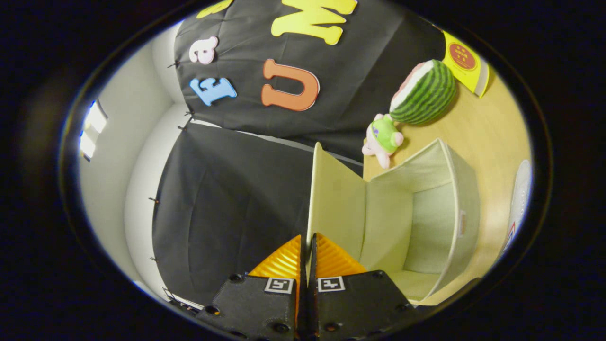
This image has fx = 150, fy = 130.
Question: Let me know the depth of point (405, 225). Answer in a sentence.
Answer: It's roughly 11.6 inches from the lens.

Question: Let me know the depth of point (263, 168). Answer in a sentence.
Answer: It's roughly 39.2 inches from the lens.

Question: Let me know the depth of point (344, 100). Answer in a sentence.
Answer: It's roughly 25.3 inches from the lens.

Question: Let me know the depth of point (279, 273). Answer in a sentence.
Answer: It's roughly 2.8 inches from the lens.

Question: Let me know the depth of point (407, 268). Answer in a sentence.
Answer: It's roughly 9.6 inches from the lens.

